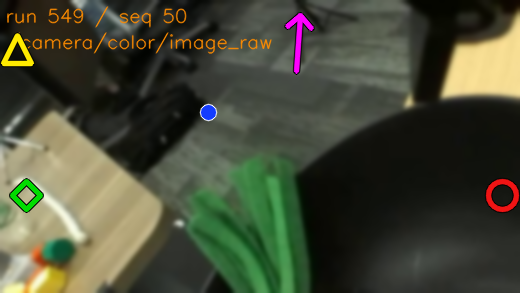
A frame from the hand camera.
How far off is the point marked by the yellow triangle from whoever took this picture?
Around 0.14 metres
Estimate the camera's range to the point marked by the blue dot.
Around 2.81 metres
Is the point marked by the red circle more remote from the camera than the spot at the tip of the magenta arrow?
No
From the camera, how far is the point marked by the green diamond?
Around 1.31 metres
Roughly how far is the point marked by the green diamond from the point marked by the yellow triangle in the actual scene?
Around 1.26 metres
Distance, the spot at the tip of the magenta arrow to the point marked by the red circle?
Around 2.72 metres
